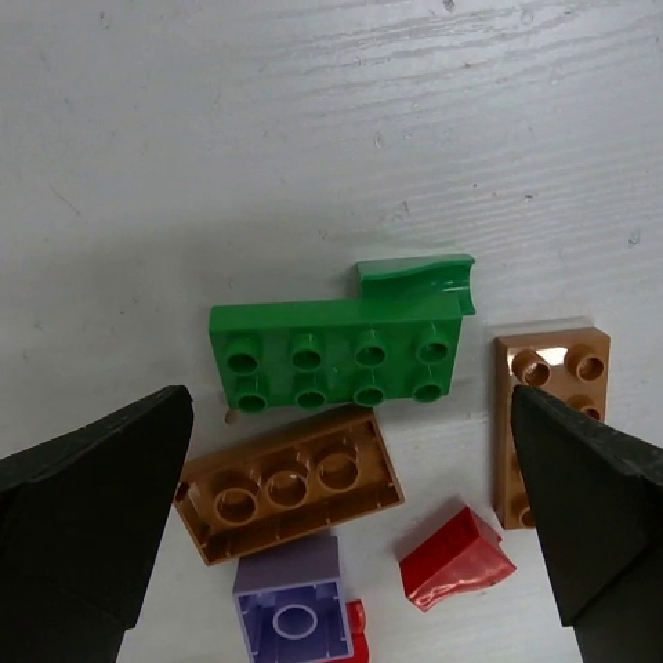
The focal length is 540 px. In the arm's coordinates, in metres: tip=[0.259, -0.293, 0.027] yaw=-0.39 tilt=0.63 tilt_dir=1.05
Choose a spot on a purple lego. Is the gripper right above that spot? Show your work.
Purple lego: pixel (289, 594)
Going straight down, the gripper lands at: (347, 398)
Error right in the picture ≈ -0.019 m
Error up in the picture ≈ -0.061 m
Picture right, in the arm's axes = (cos(yaw), sin(yaw)) = (cos(-0.39), sin(-0.39)) = (0.925, -0.380)
Picture up, in the arm's axes = (-sin(yaw), cos(yaw)) = (0.380, 0.925)
Move = error right * picture right + error up * picture up = -0.019 * (0.925, -0.380) + (-0.061) * (0.380, 0.925) = (-0.041, -0.049) m
Goal = tip + move = (0.259, -0.293) + (-0.041, -0.049) = (0.218, -0.342) m
Length of the move = sqrt((-0.041)^2 + (-0.049)^2) = 0.064 m
Lined up (within 0.02 m)? 0.064 >= 0.02, so no
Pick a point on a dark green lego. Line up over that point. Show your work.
Dark green lego: pixel (381, 346)
Going straight down, the gripper lands at: (347, 398)
Error right in the picture ≈ 0.008 m
Error up in the picture ≈ 0.017 m
Picture right, in the arm's axes = (cos(yaw), sin(yaw)) = (cos(-0.39), sin(-0.39)) = (0.925, -0.380)
Picture up, in the arm's axes = (-sin(yaw), cos(yaw)) = (0.380, 0.925)
Move = error right * picture right + error up * picture up = 0.008 * (0.925, -0.380) + 0.017 * (0.380, 0.925) = (0.014, 0.013) m
Goal = tip + move = (0.259, -0.293) + (0.014, 0.013) = (0.273, -0.280) m
Length of the move = sqrt(0.014^2 + 0.013^2) = 0.019 m
Lined up before the move (within 0.02 m)? 0.019 < 0.02, so yes
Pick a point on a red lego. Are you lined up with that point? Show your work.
Red lego: pixel (462, 560)
Going straight down, the gripper lands at: (347, 398)
Error right in the picture ≈ 0.035 m
Error up in the picture ≈ -0.056 m
Picture right, in the arm's axes = (cos(yaw), sin(yaw)) = (cos(-0.39), sin(-0.39)) = (0.925, -0.380)
Picture up, in the arm's axes = (-sin(yaw), cos(yaw)) = (0.380, 0.925)
Move = error right * picture right + error up * picture up = 0.035 * (0.925, -0.380) + (-0.056) * (0.380, 0.925) = (0.011, -0.065) m
Goal = tip + move = (0.259, -0.293) + (0.011, -0.065) = (0.270, -0.358) m
Length of the move = sqrt(0.011^2 + (-0.065)^2) = 0.066 m
Lined up (within 0.02 m)? 0.066 >= 0.02, so no
